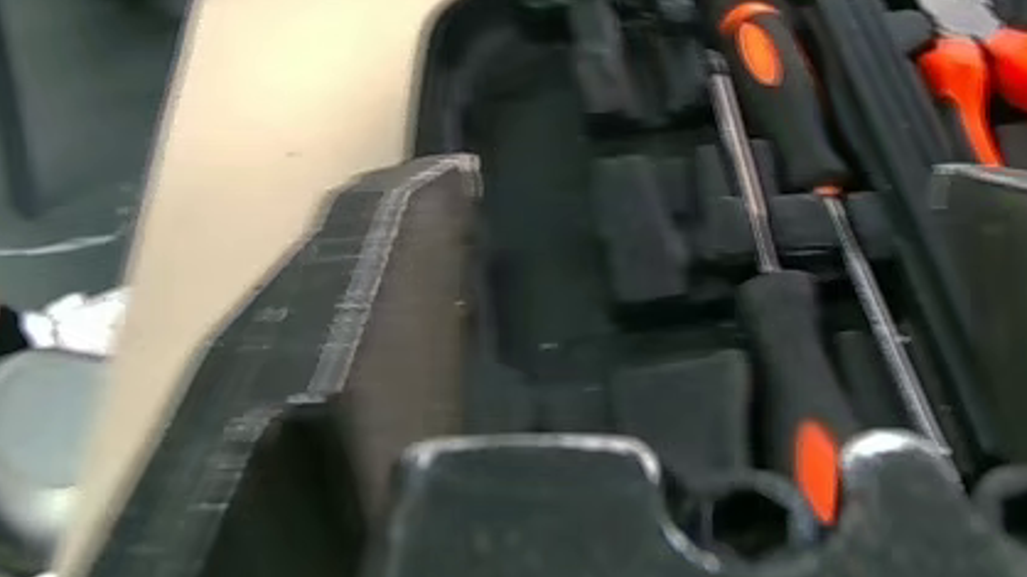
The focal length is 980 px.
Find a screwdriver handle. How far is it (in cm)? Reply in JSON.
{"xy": [772, 74], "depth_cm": 31.4}
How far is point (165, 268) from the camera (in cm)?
30.7
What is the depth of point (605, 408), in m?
0.249
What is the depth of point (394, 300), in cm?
7.6
